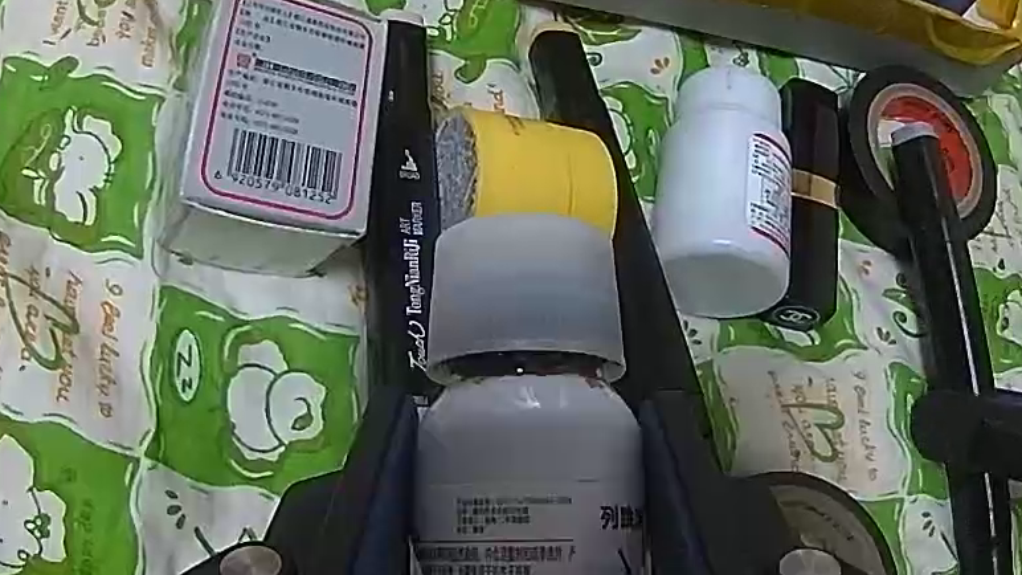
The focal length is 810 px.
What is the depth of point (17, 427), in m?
0.127
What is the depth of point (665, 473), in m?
0.099
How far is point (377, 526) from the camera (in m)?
0.091
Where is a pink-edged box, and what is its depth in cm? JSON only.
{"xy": [285, 133], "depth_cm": 14.2}
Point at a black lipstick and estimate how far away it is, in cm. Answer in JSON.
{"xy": [812, 198], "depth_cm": 21.3}
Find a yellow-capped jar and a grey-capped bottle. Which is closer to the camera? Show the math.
Yellow-capped jar: pixel (536, 164), depth ~ 16.9 cm
Grey-capped bottle: pixel (528, 477), depth ~ 10.1 cm
Comparison: 10.1 < 16.9
Answer: grey-capped bottle
